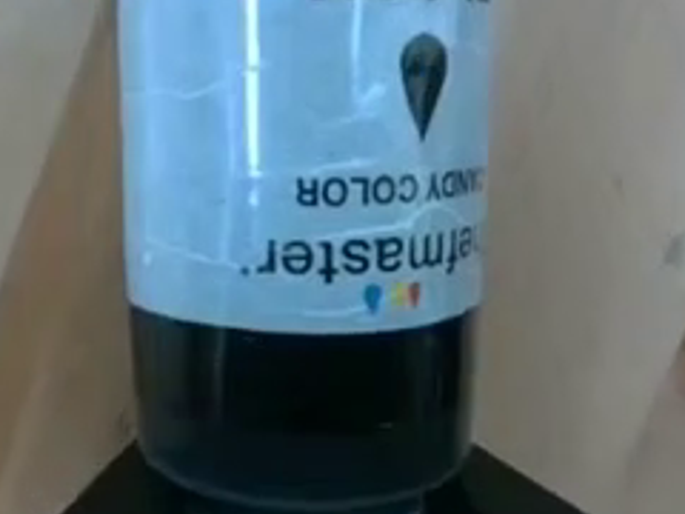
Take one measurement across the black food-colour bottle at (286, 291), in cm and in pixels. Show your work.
Real size ≈ 3.2 cm
Endpoints: (129, 291), (478, 291)
Apparent size = 478 − 129 = 349 px
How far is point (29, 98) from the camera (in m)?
0.099
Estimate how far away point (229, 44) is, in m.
0.074
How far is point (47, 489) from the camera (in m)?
0.109
